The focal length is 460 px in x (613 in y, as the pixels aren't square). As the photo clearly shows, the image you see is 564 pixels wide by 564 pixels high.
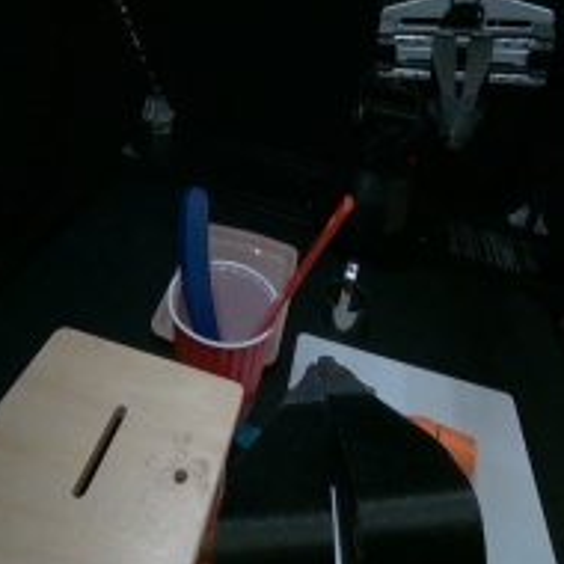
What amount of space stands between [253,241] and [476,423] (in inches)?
13.53

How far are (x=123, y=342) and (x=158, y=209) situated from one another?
235 millimetres

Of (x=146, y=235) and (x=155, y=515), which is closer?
(x=155, y=515)

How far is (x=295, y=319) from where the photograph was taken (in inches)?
22.50

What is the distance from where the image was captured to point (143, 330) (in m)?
0.517

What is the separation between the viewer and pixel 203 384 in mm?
327

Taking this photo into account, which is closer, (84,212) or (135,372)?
(135,372)

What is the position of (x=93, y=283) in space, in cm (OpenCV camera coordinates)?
(-22.4, 0.2, 56.0)

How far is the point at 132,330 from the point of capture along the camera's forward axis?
51.5 cm

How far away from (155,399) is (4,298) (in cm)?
30.6

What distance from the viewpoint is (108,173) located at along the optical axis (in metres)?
0.734

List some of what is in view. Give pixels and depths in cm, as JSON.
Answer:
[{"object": "wooden box", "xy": [81, 497], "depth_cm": 25.8}]

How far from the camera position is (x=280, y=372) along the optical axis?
506mm

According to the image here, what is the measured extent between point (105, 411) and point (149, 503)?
0.063m

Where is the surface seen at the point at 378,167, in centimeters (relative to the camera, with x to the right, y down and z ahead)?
(14.5, -12.8, 69.5)

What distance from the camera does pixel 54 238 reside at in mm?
607

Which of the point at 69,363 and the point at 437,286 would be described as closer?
the point at 69,363

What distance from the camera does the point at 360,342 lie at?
0.561 metres
